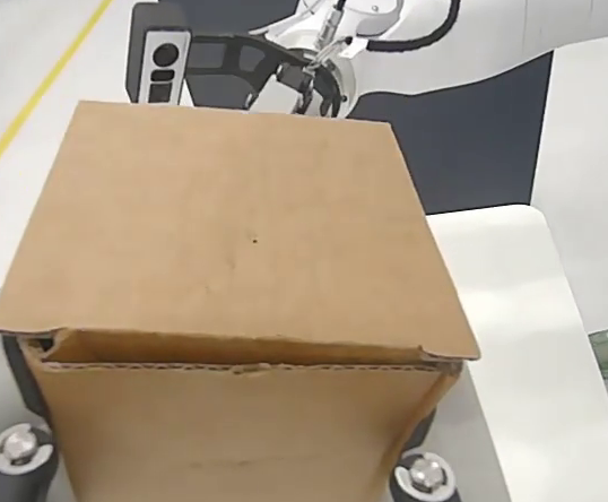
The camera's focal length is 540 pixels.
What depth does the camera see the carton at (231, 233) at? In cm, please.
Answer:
10.7 centimeters or so.
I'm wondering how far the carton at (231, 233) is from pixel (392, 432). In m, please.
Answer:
approx 0.050 meters
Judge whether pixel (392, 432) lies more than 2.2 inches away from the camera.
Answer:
yep
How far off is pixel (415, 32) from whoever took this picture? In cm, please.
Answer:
41.4 centimeters or so.
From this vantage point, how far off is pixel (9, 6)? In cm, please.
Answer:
Approximately 475.9 centimeters.
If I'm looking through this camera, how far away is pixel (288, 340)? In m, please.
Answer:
I'd say 0.088 meters.
